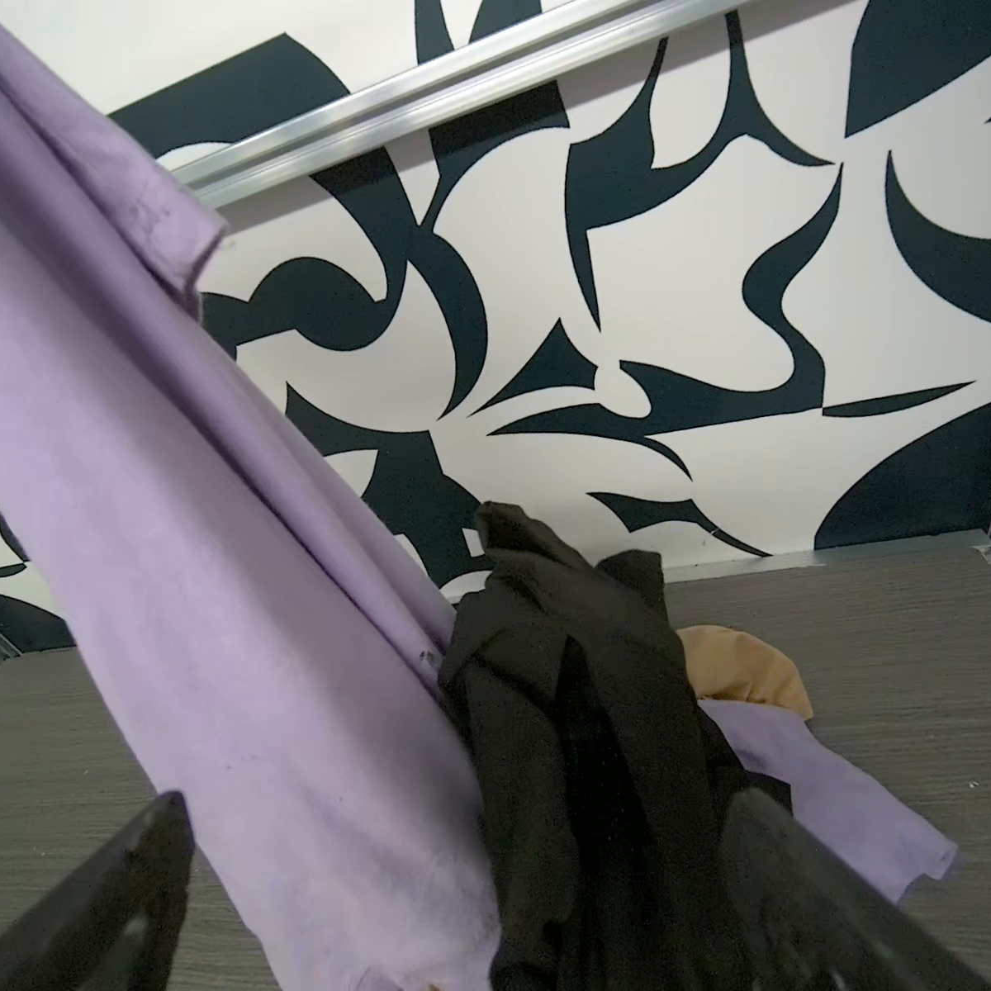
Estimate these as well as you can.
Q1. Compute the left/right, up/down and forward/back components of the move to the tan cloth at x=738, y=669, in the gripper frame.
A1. 20.0 cm right, 19.4 cm down, 24.1 cm forward

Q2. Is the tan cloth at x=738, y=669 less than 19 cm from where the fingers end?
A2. no

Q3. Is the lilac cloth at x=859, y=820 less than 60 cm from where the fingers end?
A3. yes

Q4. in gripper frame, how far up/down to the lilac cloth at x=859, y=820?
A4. 21.4 cm down

